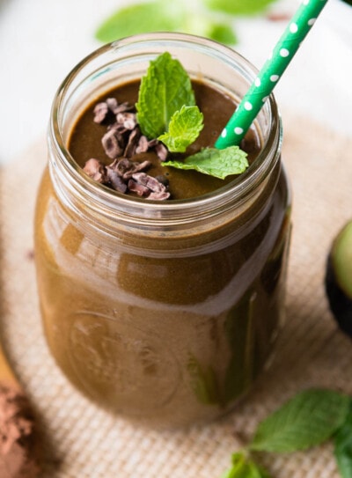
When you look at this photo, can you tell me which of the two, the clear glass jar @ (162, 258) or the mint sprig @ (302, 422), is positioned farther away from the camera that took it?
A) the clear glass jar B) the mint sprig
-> B
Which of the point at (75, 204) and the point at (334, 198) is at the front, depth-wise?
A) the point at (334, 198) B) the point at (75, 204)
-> B
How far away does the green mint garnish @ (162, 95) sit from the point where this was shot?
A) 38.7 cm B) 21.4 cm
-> A
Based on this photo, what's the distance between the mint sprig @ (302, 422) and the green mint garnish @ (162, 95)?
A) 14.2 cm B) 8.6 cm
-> A
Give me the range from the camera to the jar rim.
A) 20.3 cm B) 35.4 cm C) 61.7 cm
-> B
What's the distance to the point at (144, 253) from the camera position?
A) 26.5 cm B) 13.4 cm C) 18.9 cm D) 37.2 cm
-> D
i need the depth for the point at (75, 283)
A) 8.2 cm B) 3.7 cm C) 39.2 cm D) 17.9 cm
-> C
